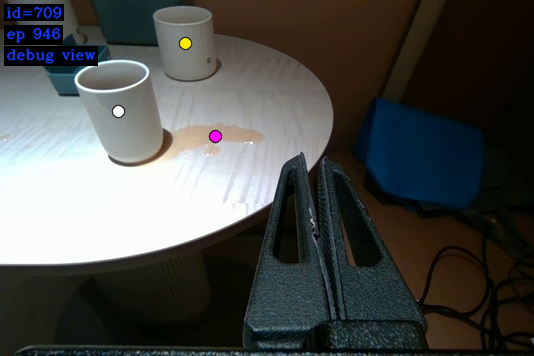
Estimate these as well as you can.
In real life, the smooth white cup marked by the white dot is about twelve centimetres long.
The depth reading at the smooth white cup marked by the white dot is thirty-two centimetres.
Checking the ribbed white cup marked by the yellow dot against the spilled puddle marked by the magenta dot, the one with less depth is the spilled puddle.
